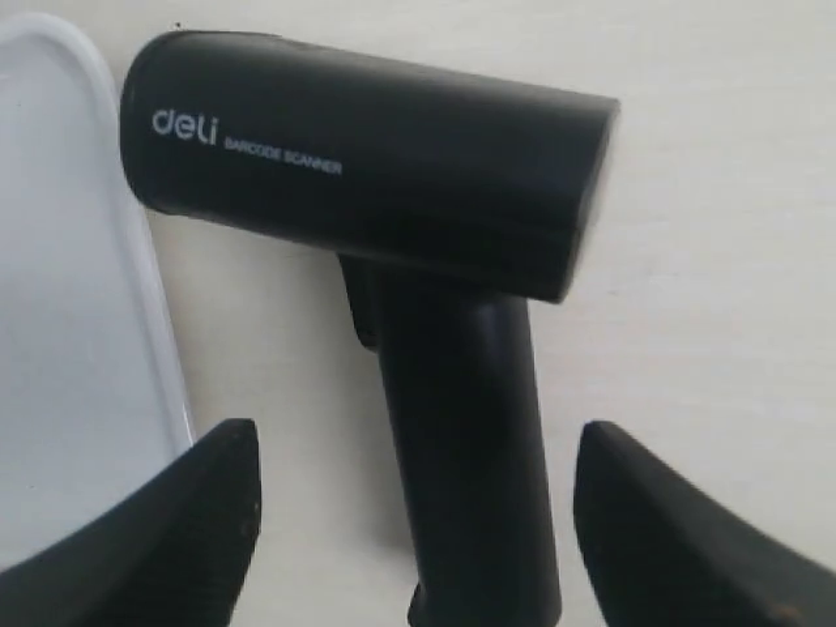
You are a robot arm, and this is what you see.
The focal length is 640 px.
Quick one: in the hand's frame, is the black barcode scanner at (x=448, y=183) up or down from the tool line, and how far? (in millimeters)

Move the gripper 51 millimeters up.

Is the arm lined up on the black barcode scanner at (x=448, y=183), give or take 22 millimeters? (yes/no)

No

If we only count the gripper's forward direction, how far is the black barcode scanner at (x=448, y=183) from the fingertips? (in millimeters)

Roughly 14 millimeters ahead of the tips.

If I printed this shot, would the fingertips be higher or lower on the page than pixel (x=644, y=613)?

In the shot, the fingertips appear higher than pixel (x=644, y=613).

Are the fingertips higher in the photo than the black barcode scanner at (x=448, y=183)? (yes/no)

No.

